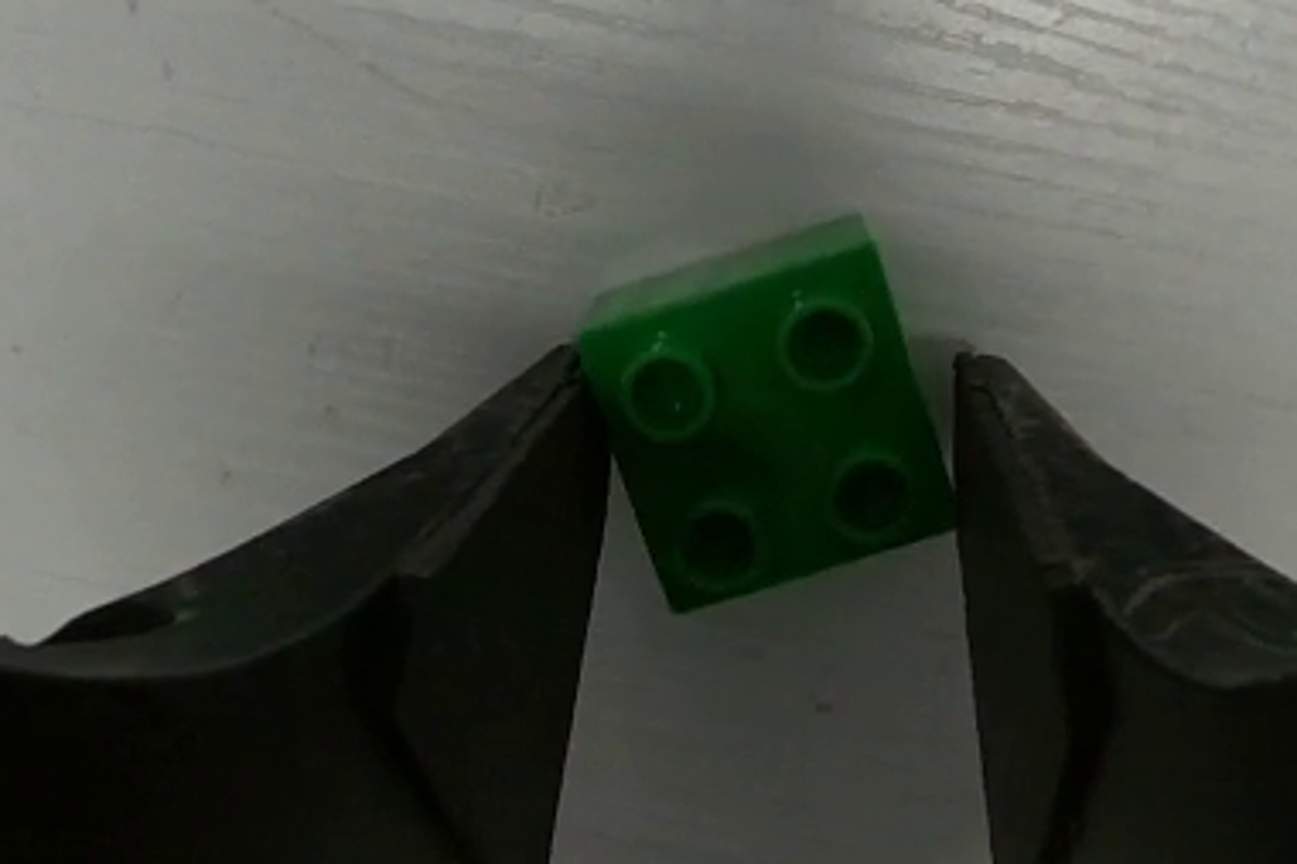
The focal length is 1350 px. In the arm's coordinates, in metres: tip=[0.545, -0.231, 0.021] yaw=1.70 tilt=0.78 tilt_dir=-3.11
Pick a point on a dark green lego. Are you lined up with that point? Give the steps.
Dark green lego: pixel (776, 469)
Spot straight below the gripper: (779, 385)
Gap right in the image ≈ -0.002 m
Gap up in the image ≈ -0.005 m
Image right, in the arm's axes = (cos(yaw), sin(yaw)) = (cos(1.70), sin(1.70)) = (-0.129, 0.992)
Image up, in the arm's axes = (-sin(yaw), cos(yaw)) = (-0.992, -0.129)
Move = gap right * image right + gap up * image up = -0.002 * (-0.129, 0.992) + (-0.005) * (-0.992, -0.129) = (0.005, -0.001) m
Target = tip + move = (0.545, -0.231) + (0.005, -0.001) = (0.550, -0.232) m
Length of the move = sqrt(0.005^2 + (-0.001)^2) = 0.005 m
Lined up (within 0.02 m)? 0.005 < 0.02, so yes
